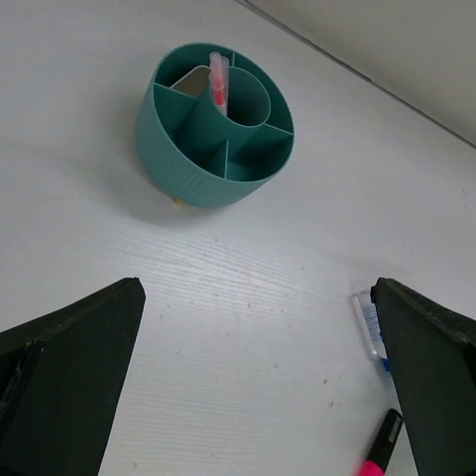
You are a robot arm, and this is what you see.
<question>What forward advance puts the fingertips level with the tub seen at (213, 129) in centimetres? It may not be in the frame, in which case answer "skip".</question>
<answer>~22.4 cm</answer>
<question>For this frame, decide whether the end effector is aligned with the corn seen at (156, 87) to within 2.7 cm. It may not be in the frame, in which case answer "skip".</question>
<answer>skip</answer>
